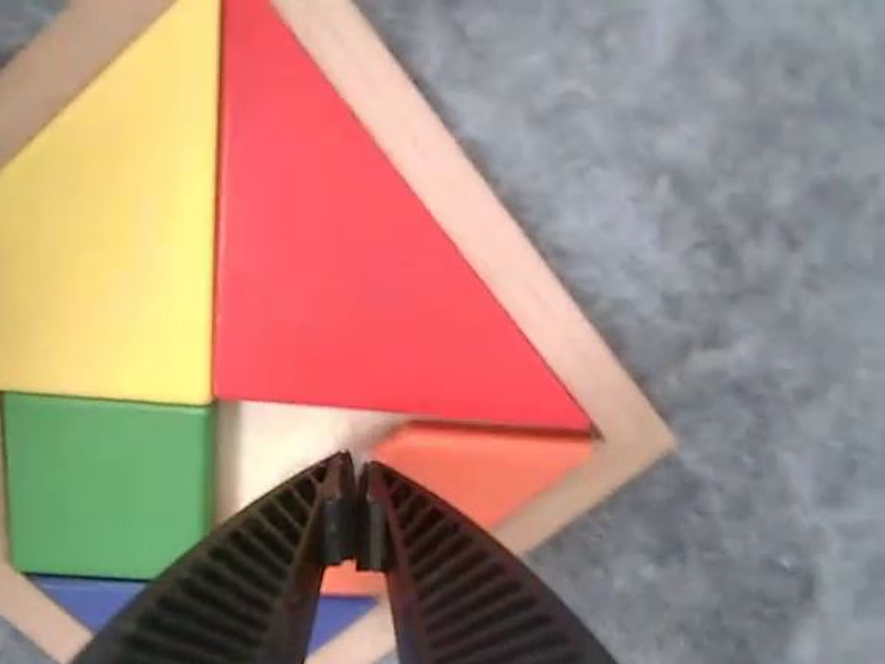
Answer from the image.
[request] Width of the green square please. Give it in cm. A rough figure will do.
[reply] About 4 centimetres.
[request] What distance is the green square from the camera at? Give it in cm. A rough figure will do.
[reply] About 13 centimetres.
